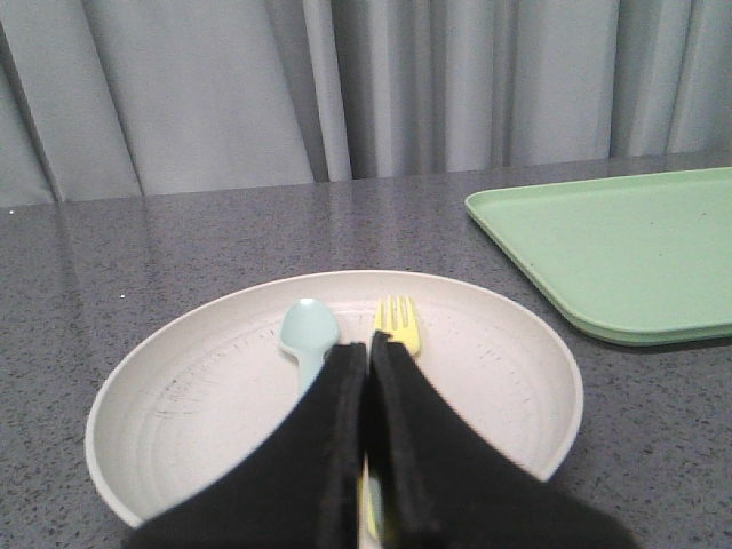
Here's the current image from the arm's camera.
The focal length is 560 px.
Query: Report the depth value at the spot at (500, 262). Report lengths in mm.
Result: The spot at (500, 262) sits about 401 mm away.
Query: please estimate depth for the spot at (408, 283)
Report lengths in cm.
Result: Maybe 32.7 cm.
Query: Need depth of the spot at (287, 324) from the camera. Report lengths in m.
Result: Its depth is about 0.312 m.
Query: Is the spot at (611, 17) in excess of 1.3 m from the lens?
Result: no
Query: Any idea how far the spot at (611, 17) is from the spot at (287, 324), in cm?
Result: approx 51.1 cm
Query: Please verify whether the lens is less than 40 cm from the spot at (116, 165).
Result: no
